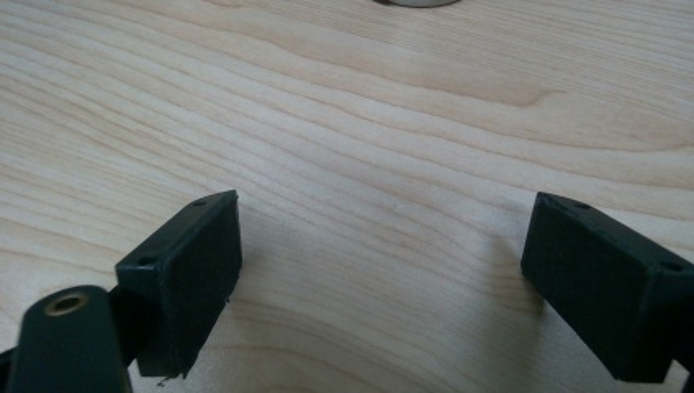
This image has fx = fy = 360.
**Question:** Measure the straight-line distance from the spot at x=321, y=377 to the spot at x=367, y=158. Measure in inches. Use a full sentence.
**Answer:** The actual distance between the spot at x=321, y=377 and the spot at x=367, y=158 is close to 2.6 in.

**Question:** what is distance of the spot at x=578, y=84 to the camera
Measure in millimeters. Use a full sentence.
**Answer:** The estimated depth of the spot at x=578, y=84 from the camera is 134 mm.

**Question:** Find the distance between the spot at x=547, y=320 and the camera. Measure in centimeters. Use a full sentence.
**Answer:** The range from the camera to the spot at x=547, y=320 is 9.5 cm.

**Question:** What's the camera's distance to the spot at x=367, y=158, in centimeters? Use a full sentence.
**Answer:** The camera is separated from the spot at x=367, y=158 by 11.9 cm.

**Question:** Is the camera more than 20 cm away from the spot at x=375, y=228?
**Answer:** no

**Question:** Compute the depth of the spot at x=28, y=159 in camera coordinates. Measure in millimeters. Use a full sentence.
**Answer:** From where the picture was taken, the spot at x=28, y=159 is about 120 mm away.

